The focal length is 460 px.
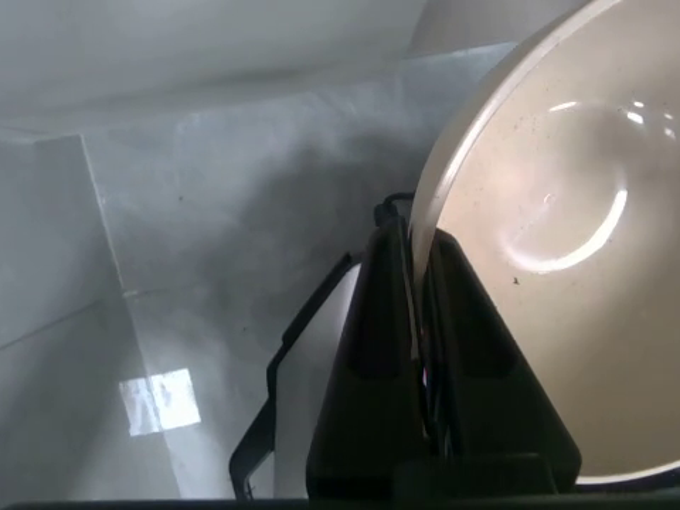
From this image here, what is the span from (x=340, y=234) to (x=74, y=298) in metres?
0.361

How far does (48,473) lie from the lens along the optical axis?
0.530 m

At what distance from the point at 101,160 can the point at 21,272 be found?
198mm

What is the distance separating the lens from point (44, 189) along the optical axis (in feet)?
1.938

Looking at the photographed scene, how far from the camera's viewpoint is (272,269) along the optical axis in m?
0.697

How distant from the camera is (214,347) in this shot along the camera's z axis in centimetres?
72.2

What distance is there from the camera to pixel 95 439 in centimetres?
61.2

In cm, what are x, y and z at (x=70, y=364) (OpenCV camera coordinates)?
(-33.4, 13.7, 59.3)

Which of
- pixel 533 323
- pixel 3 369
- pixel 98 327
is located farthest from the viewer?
pixel 98 327

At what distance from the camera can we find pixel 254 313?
71.2cm

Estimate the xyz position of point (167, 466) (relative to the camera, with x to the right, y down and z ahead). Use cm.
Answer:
(-27.8, 34.4, 76.1)

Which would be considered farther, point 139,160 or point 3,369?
point 139,160

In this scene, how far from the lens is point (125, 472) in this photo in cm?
65.5

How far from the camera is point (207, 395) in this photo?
741 millimetres

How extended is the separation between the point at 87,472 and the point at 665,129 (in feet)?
2.244

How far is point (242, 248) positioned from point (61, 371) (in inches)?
10.64

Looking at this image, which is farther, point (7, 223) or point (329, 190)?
point (329, 190)

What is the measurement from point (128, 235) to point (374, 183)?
0.364 metres

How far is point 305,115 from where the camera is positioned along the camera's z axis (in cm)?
65.1

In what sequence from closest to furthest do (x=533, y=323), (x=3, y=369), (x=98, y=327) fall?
(x=533, y=323)
(x=3, y=369)
(x=98, y=327)

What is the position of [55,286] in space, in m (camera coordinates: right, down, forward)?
(-0.348, 0.039, 0.591)

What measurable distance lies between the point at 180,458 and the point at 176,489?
59 millimetres

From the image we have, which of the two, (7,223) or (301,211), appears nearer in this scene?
(7,223)
